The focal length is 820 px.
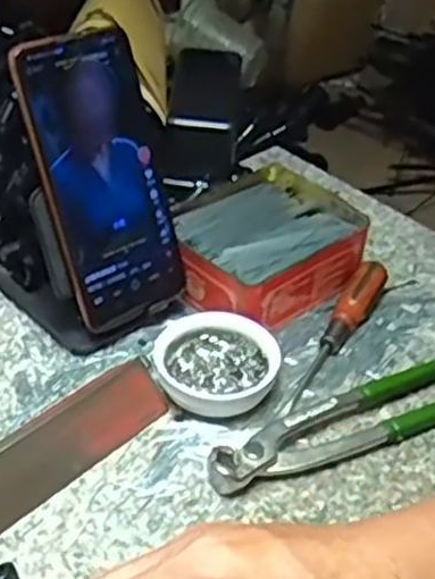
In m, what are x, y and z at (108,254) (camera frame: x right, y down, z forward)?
(-0.067, -0.021, 0.504)

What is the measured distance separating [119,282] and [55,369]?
0.222ft

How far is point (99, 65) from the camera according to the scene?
0.489 metres

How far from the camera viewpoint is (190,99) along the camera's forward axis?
0.729 m

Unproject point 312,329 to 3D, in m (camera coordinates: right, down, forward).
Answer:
(0.064, 0.027, 0.547)

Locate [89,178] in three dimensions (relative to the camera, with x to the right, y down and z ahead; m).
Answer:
(-0.076, -0.065, 0.493)

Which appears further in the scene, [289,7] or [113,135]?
[289,7]

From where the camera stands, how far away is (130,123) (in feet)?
1.672

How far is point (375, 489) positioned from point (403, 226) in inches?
10.58

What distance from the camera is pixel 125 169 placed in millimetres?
506

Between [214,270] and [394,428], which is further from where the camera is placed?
[214,270]

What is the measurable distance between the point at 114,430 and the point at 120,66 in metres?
0.217

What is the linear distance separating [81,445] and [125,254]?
126mm

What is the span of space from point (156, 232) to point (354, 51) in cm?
46.4

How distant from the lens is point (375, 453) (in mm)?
465

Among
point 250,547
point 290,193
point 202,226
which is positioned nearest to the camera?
point 250,547

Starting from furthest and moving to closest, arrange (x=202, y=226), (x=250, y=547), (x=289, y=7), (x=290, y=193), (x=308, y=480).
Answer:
(x=289, y=7), (x=290, y=193), (x=202, y=226), (x=308, y=480), (x=250, y=547)

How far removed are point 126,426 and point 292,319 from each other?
0.475 ft

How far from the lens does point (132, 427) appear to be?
470mm

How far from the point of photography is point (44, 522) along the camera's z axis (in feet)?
1.367

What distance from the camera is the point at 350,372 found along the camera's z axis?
0.518m

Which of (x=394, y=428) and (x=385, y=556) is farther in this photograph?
(x=394, y=428)

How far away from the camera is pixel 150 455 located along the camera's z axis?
1.496 ft
